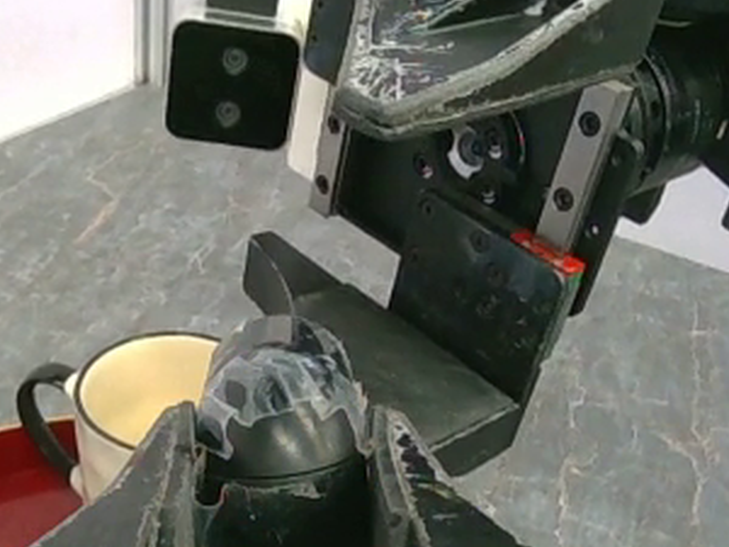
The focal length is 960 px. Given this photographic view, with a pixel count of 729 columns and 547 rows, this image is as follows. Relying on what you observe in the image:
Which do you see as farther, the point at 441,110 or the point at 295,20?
the point at 295,20

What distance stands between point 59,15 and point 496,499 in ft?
2.04

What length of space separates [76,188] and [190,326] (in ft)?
0.70

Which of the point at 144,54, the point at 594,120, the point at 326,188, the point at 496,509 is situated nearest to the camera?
the point at 594,120

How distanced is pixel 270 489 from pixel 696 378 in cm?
56.7

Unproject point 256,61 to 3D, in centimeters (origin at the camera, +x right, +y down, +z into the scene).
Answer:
(-3.4, -6.6, 29.9)

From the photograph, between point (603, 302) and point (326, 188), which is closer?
point (326, 188)

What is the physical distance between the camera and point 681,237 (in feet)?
2.64

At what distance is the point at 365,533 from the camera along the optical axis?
130mm

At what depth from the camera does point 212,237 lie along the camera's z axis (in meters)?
0.72

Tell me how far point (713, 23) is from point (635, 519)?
0.983 ft

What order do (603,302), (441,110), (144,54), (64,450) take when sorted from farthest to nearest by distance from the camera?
(144,54), (603,302), (64,450), (441,110)

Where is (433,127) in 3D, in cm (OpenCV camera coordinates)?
(1.1, -2.4, 16.0)

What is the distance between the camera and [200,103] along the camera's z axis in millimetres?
304

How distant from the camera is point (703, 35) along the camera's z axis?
0.31 meters

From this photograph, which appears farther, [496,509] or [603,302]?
[603,302]

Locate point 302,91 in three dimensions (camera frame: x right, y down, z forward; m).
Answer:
(-0.020, -0.057, 0.302)

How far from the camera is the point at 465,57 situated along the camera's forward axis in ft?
0.56

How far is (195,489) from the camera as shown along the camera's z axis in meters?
0.12

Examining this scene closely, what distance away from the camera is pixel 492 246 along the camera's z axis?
0.24m

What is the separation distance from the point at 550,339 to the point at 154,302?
43.5 cm

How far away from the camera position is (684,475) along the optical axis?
0.55m

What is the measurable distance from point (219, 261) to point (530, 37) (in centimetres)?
53.3
